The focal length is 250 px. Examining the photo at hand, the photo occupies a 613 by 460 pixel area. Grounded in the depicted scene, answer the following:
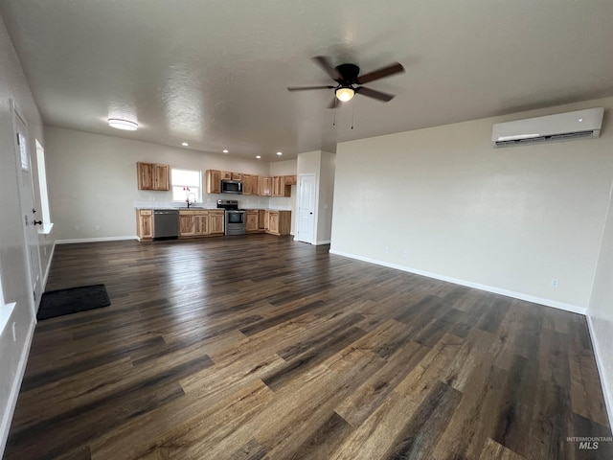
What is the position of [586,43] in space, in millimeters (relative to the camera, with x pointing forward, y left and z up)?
(2131, -2346, 1560)

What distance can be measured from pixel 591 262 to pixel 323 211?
542 centimetres

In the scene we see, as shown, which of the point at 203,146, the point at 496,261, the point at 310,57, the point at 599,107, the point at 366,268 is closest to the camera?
the point at 310,57

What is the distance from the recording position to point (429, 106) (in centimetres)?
366

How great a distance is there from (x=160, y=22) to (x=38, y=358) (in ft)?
9.54

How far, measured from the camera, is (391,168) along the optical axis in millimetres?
5238

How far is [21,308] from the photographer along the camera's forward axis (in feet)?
6.78

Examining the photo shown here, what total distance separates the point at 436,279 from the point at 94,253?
6.92m

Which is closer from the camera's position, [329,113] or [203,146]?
[329,113]

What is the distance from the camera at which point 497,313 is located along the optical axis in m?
3.32

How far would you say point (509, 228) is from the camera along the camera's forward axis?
3.91 metres

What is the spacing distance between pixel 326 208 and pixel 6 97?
6.36 meters

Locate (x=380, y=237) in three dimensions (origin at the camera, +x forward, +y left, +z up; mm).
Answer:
(5516, -1609, -156)

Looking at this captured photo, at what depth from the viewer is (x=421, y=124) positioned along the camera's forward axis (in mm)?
4457

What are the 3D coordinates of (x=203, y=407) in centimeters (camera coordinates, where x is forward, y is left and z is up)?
(166, 67, -116)

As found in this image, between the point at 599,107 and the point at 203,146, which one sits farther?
the point at 203,146

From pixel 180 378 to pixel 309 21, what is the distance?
116 inches

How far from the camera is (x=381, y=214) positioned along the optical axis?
17.9 ft

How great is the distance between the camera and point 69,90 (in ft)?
11.8

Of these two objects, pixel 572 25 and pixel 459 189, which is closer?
pixel 572 25

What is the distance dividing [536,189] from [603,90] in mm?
1256

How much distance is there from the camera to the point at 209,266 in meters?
4.79

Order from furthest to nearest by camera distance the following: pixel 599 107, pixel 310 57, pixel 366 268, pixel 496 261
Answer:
pixel 366 268
pixel 496 261
pixel 599 107
pixel 310 57
